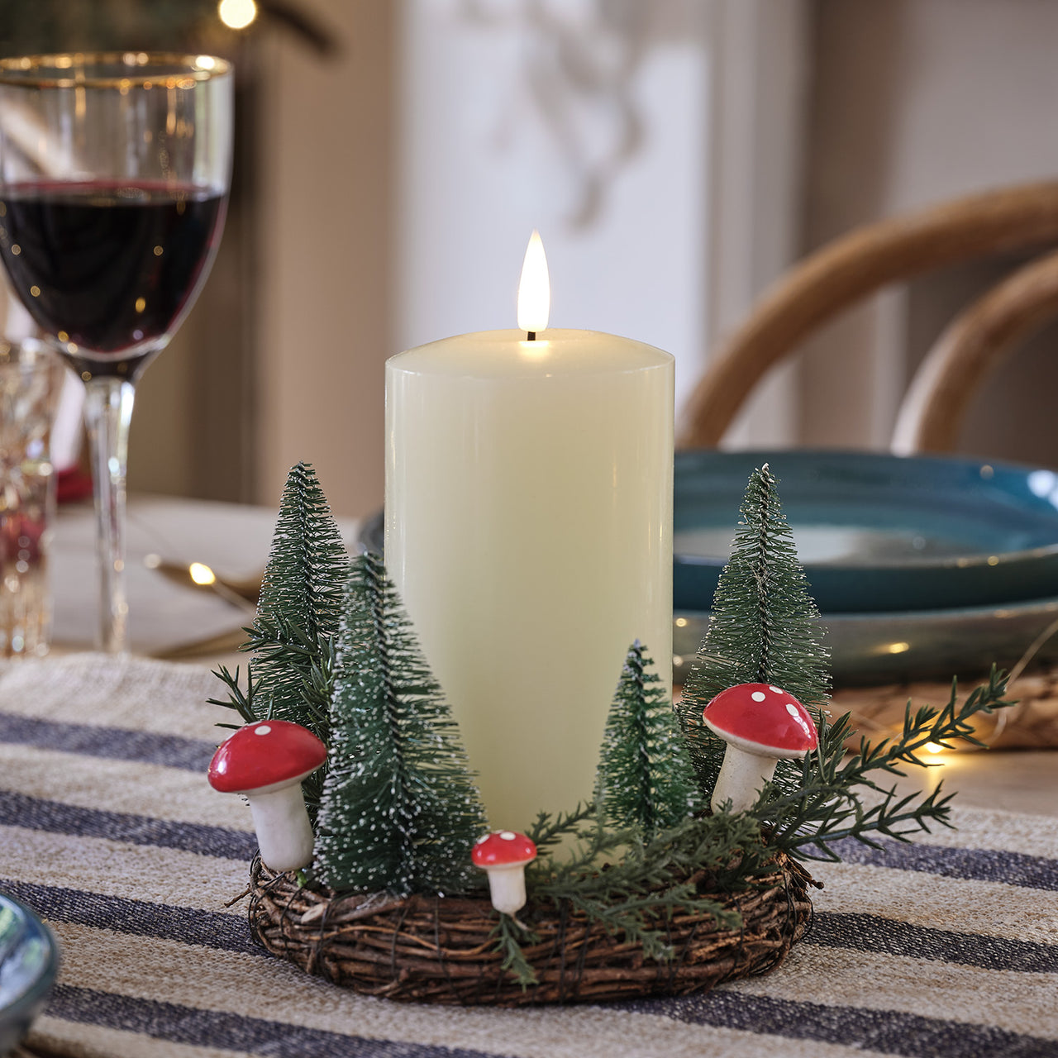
* **estimated width of the flameless candle @ column 533, row 540:** 7.4 cm
* **depth reading for the flameless candle @ column 533, row 540:** 55.2 cm
* **the woven grapevine ring @ column 559, row 946 maximum length:** 13.8 cm
* **width across the green pine sprig @ column 861, row 774:** 4.0 cm
* **the red mushroom figurine @ column 272, row 785 real width:** 3.0 cm
* **the woven grapevine ring @ column 559, row 946 distance from viewpoint:** 54.0 cm
